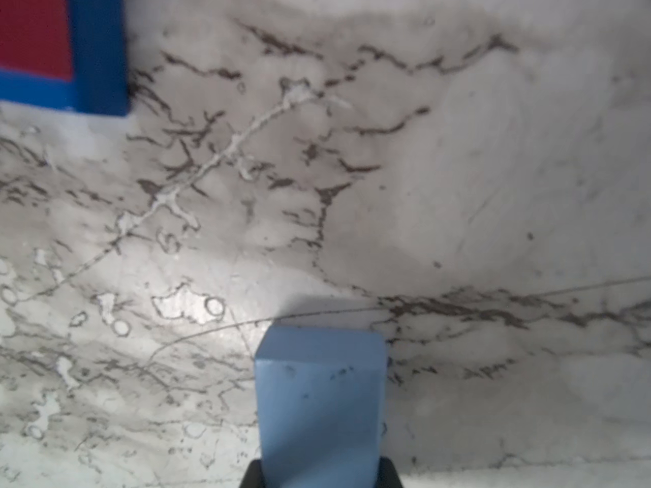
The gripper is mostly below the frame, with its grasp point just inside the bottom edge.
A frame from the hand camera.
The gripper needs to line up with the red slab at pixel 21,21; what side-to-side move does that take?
Left: 4.2 cm

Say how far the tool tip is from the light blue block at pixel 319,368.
~4.0 cm

